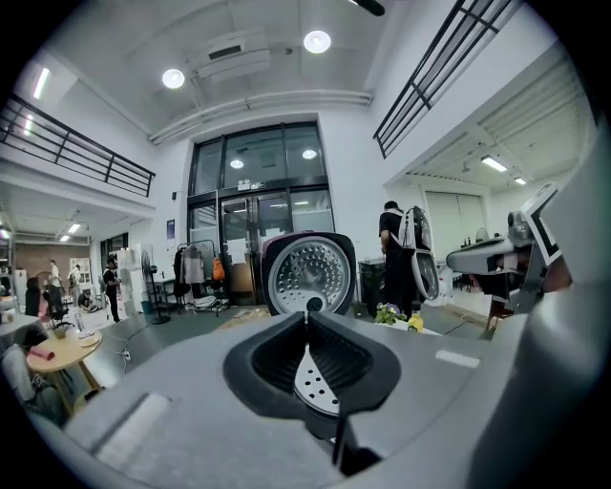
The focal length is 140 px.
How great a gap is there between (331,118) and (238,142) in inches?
96.61

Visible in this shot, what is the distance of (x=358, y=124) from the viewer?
9.230ft

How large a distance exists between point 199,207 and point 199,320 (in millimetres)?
2564

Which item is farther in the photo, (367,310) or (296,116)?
(296,116)

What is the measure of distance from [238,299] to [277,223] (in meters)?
1.907

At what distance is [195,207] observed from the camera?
3.041 meters

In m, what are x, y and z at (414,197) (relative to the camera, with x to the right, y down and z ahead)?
(2.556, -1.050, 2.757)

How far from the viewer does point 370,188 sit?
9.053 ft

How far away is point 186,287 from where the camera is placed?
2599 millimetres

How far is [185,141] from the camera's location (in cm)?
275.7

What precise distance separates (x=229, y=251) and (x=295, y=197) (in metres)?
1.891

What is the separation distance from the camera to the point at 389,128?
224.8cm

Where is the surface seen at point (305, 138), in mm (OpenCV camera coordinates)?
(57, -2659, 3183)

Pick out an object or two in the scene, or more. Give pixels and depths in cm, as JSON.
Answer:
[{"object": "raised lid", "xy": [308, 271], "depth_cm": 35.4}]

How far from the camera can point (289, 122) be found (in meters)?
3.126

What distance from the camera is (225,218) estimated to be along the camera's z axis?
9.867 feet

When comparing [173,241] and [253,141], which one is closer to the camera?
[173,241]

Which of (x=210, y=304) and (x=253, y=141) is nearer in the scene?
(x=210, y=304)
